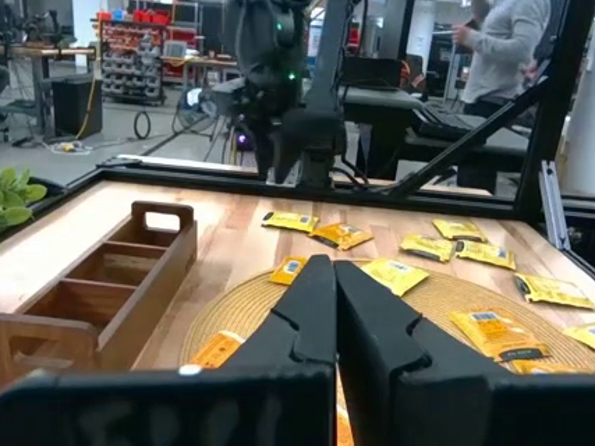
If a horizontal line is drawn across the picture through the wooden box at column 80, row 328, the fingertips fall above it.
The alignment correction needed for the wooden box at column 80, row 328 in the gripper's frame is 154 mm left and 127 mm down.
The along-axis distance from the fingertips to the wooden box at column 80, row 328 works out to 154 mm.
